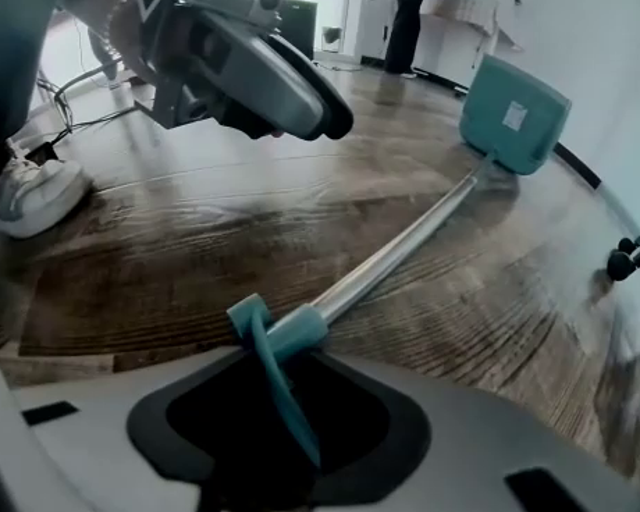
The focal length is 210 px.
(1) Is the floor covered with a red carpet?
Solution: No, the floor is bare and has a brown wood look.
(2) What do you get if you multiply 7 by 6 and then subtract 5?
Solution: You get 37, since 7 times 6 is 42 and 42 minus 5 is 37.
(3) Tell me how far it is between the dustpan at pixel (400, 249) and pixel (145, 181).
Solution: 28.4 cm.
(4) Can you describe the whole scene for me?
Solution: A long-handled teal dustpan stretches across a brown wood-look floor in a bright room with white walls. A grey and black gripper fills the bottom of the view, and another grey and black device hangs in from the top left. A white shoe and some cables are on the left, and someone in dark trousers stands at the back.
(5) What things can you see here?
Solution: I can see a teal dustpan with a long metal handle, a wooden floor, a white shoe, some black cables, part of a robot or gripper, and someone's dark-trousered legs in the background.
